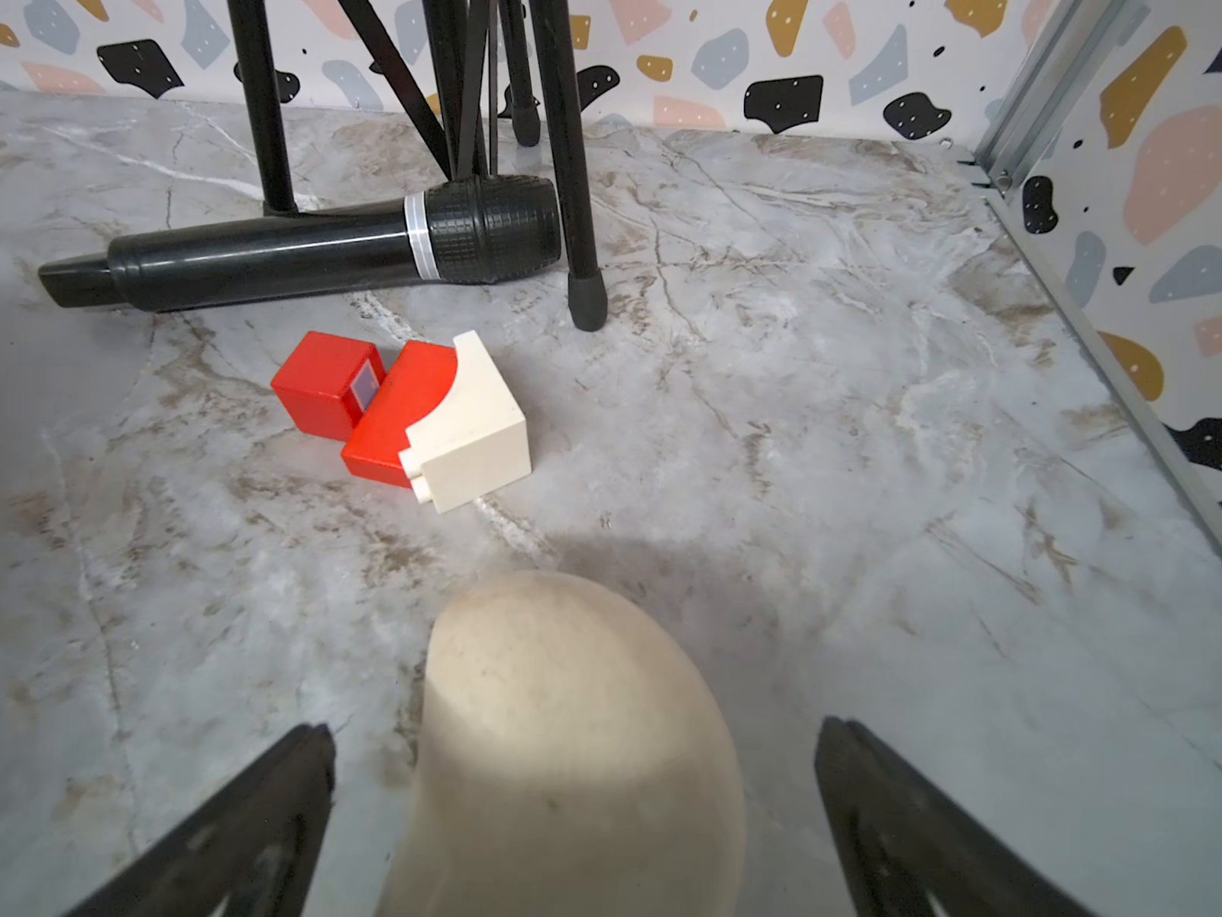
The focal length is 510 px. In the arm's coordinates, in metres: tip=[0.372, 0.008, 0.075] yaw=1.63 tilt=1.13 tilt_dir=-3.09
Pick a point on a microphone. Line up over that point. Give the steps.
Microphone: pixel (476, 231)
Where the gripper would land: (578, 794)
Offset right in the picture ≈ -0.048 m
Offset up in the picture ≈ 0.197 m
Picture right, in the arm's axes = (cos(yaw), sin(yaw)) = (cos(1.63), sin(1.63)) = (-0.059, 0.998)
Picture up, in the arm's axes = (-sin(yaw), cos(yaw)) = (-0.998, -0.059)
Move = offset right * picture right + offset up * picture up = -0.048 * (-0.059, 0.998) + 0.197 * (-0.998, -0.059) = (-0.194, -0.060) m
New position = tip + move = (0.372, 0.008) + (-0.194, -0.060) = (0.178, -0.052) m
Length of the move = sqrt((-0.194)^2 + (-0.060)^2) = 0.203 m
Lined up already (within 0.02 m)? 0.203 >= 0.02, so no
